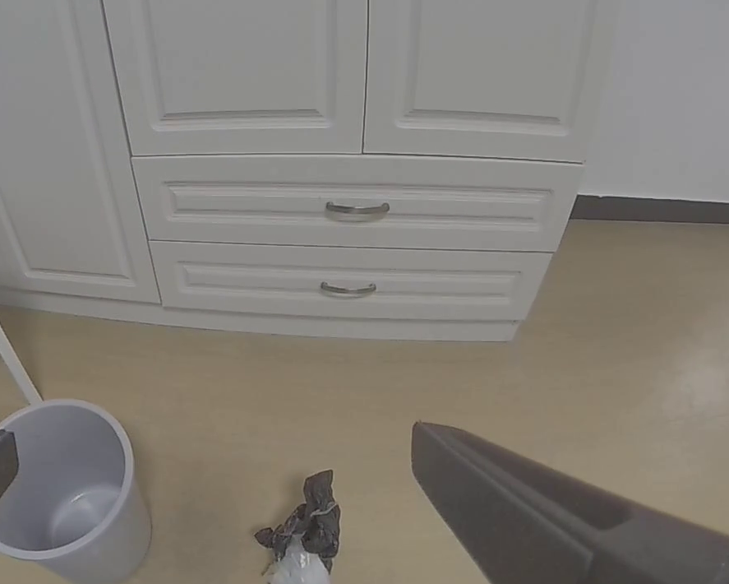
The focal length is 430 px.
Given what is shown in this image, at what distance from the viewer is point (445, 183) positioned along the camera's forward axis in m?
0.74

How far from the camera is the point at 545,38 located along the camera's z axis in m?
0.59

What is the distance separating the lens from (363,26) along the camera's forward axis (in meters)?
0.55

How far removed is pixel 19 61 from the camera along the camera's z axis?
0.48 meters

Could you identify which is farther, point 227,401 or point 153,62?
point 227,401

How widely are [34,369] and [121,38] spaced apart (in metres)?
0.74

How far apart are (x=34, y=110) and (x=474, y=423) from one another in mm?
1020

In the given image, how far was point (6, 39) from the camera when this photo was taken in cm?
44.6

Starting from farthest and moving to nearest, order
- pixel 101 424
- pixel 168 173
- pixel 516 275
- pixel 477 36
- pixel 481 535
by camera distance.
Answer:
pixel 516 275
pixel 168 173
pixel 477 36
pixel 101 424
pixel 481 535

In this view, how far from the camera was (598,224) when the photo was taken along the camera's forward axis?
1506 millimetres

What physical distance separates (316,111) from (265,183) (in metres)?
0.15

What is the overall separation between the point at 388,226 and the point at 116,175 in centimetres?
50.6

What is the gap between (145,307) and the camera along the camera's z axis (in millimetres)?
883

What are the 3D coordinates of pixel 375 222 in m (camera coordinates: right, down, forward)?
(0.021, -0.122, 0.775)

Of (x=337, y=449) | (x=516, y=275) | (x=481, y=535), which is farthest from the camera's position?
(x=516, y=275)

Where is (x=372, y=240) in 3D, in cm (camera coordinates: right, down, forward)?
(1.7, -9.3, 80.2)

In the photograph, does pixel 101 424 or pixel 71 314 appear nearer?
pixel 101 424

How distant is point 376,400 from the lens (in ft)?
2.89

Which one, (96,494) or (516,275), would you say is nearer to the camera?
(96,494)

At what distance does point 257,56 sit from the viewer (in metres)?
0.56

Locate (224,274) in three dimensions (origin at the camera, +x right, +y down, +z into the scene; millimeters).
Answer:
(-275, -32, 826)

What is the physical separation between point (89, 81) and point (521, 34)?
2.252 feet

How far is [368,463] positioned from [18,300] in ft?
3.02
